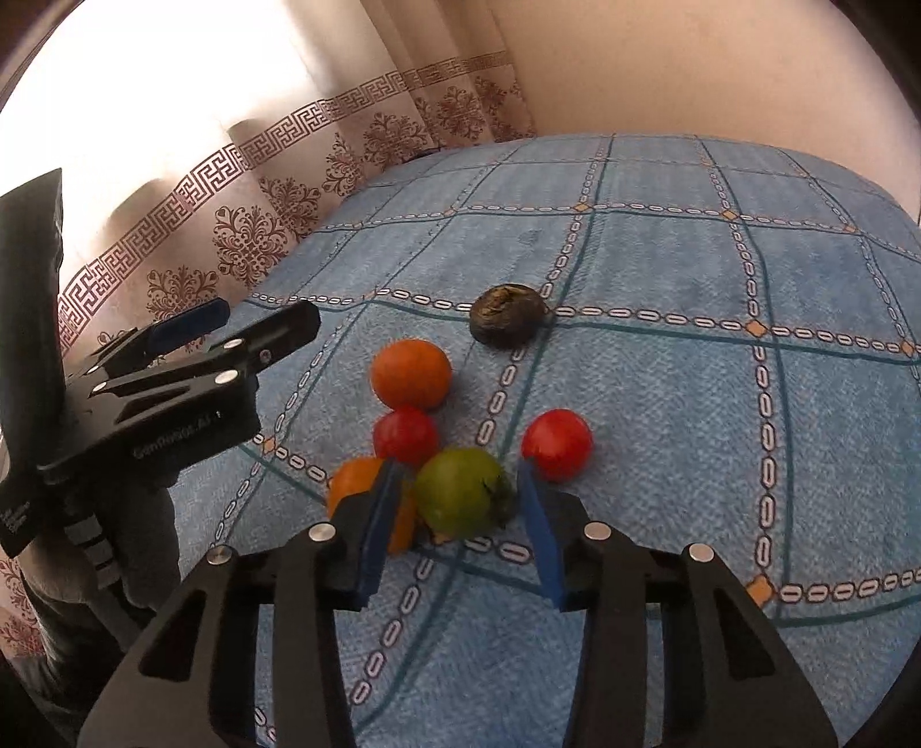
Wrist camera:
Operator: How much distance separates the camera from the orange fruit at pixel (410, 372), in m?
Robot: around 0.159 m
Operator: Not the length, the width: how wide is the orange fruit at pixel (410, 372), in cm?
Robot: around 3.9 cm
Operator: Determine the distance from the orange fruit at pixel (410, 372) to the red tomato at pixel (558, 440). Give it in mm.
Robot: around 73 mm
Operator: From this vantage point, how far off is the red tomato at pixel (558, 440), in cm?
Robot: around 12.1 cm
